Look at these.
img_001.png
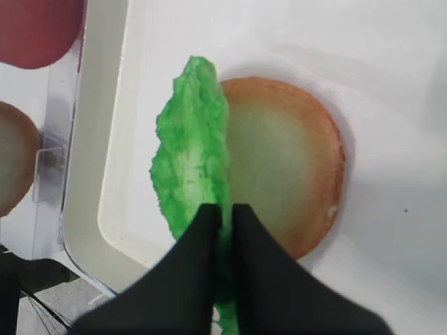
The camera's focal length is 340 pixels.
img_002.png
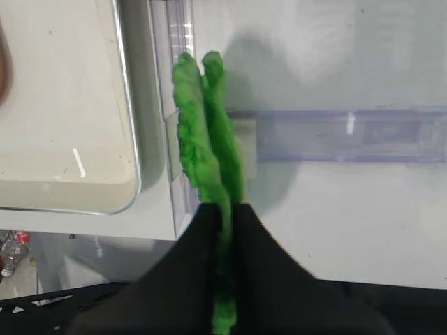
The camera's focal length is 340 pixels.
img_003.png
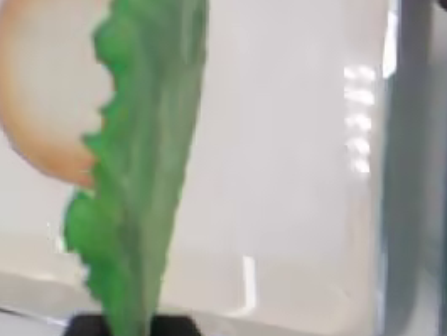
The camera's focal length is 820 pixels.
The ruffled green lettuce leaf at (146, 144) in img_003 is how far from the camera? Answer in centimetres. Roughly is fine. About 11 cm
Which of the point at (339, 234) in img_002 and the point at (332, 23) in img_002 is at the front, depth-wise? The point at (332, 23) in img_002
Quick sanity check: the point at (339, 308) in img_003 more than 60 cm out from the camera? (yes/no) No
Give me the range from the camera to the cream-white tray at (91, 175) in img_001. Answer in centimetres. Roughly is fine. About 24 cm
